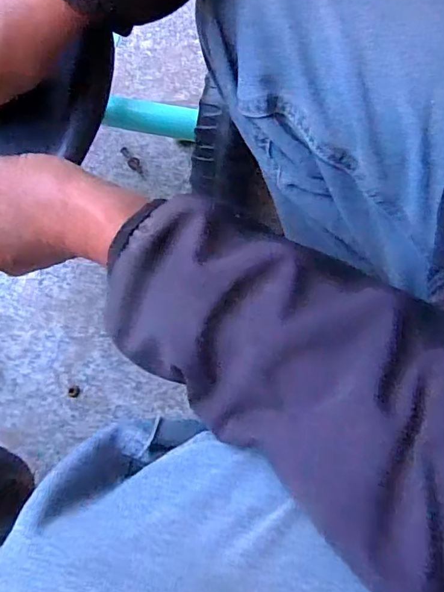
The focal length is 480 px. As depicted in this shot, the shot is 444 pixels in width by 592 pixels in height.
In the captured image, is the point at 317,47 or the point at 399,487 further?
the point at 317,47

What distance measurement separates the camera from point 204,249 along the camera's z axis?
23.0cm

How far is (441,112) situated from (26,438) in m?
0.502

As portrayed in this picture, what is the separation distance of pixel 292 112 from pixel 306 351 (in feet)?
0.467

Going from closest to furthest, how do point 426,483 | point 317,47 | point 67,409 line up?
point 426,483 < point 317,47 < point 67,409

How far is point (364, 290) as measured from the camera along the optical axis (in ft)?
0.769

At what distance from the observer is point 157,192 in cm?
61.7

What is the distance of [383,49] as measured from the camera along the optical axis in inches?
9.48

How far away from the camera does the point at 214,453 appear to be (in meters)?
0.236

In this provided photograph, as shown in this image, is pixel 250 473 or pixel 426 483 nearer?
pixel 426 483

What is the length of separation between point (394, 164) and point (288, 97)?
0.245ft

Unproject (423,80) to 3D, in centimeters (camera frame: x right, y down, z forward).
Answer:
(11.4, -12.2, 25.2)

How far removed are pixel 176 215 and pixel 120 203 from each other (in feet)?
0.124

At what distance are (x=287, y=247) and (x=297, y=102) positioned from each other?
92 millimetres

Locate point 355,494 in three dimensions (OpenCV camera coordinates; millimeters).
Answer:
(50, 70, 202)

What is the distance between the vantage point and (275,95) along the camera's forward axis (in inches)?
10.47

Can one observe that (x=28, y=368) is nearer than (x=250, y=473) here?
No

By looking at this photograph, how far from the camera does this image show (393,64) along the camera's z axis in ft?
0.805

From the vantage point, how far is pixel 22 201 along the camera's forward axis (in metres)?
0.253

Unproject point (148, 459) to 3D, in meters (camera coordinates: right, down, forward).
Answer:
(-0.035, 0.073, 0.251)

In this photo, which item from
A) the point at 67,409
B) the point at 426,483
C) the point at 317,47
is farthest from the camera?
the point at 67,409

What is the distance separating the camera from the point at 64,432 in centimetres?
55.1

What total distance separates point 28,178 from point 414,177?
8.78 inches
